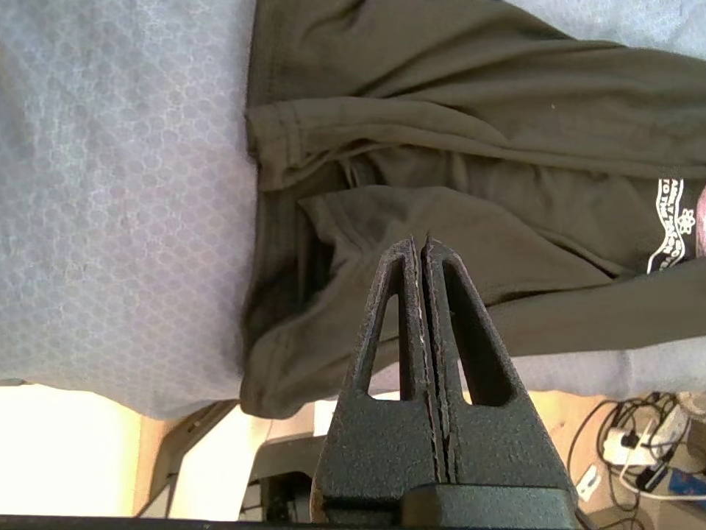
**Quick one: depth of the spot at (163, 244)?
Options: 15.5 cm | 6.4 cm | 9.9 cm | 24.2 cm**
24.2 cm

**Give an estimate of the distance between the spot at (328, 467) and the spot at (163, 244).
Options: 10.6 cm | 3.1 cm | 19.6 cm | 5.8 cm**
19.6 cm

**I want the depth gap: how far behind the spot at (247, 158) is the spot at (628, 188)?
Options: 14.9 cm | 26.3 cm | 8.5 cm**
8.5 cm

**How far away does the spot at (8, 305) sit from the point where this was shot?
Options: 13.8 cm | 24.3 cm**
24.3 cm

**Relative to the camera, is the spot at (16, 118) nearer than the spot at (328, 467)?
Options: No | Yes**
No

**What's the spatial distance between the spot at (628, 188) and the spot at (8, 305)?
Options: 260.5 cm | 38.1 cm | 137.3 cm | 72.3 cm**
38.1 cm

**Depth estimate for the spot at (209, 28), please.
Options: 23.5 cm | 14.2 cm**
23.5 cm

**Length of the straight line joining the spot at (247, 158) and the spot at (209, 28)?
Options: 6.3 cm | 4.1 cm**
6.3 cm

